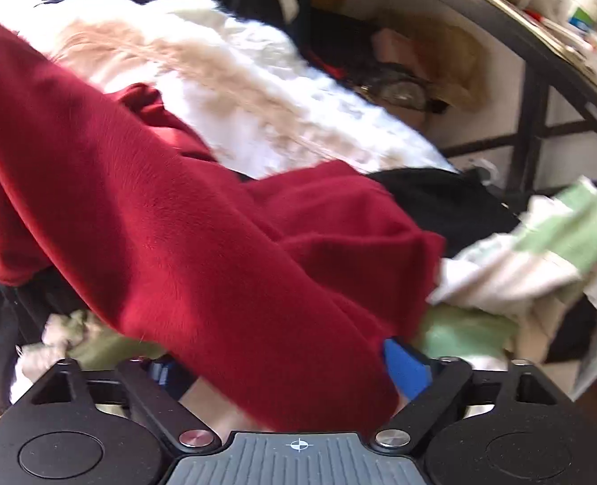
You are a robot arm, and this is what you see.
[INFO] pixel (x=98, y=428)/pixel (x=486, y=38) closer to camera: Pixel (x=98, y=428).
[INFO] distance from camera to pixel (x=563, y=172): 738mm.
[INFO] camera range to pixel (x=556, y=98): 617mm.
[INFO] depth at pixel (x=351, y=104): 384mm.
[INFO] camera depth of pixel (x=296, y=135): 317mm.
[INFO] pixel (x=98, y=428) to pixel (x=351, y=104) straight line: 405mm.
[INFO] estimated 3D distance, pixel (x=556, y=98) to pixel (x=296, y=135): 779mm.
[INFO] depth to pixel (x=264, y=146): 300mm.
